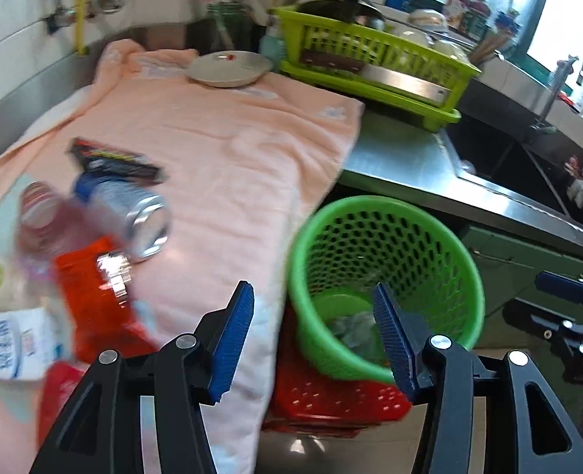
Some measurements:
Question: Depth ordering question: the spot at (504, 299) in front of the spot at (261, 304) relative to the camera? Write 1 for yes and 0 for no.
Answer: 0

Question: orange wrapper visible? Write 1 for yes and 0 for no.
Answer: 1

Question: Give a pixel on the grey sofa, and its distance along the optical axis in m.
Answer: Not in this picture.

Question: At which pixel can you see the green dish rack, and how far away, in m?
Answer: (374, 57), 0.429 m

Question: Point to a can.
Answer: (145, 219)

